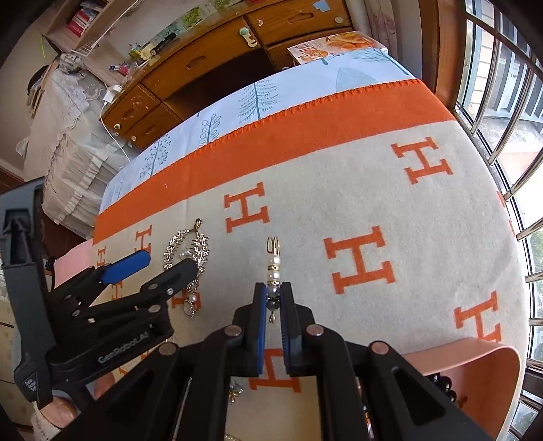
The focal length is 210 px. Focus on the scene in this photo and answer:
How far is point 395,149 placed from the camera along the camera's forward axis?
0.529 ft

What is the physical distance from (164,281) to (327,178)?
0.154 metres

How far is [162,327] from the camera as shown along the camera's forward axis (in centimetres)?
9.5

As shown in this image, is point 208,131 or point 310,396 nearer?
point 310,396

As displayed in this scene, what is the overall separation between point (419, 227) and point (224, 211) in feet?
0.592

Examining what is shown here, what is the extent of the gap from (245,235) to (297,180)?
0.069m

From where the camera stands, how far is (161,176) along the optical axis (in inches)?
11.57

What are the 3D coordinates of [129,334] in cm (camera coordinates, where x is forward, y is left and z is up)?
(8.2, 7.6, -5.9)

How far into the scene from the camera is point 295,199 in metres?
0.185

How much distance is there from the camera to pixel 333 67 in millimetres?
234

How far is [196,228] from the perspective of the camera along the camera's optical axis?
0.222m

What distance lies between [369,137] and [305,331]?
0.178 metres

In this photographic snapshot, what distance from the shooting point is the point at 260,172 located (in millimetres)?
212

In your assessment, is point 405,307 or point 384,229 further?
point 384,229

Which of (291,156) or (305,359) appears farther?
(291,156)

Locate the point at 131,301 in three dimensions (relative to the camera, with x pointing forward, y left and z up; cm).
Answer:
(10.1, 8.4, -4.7)

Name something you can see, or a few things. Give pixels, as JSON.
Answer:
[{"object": "pink tray", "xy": [480, 368]}]

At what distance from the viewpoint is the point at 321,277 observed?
154 millimetres
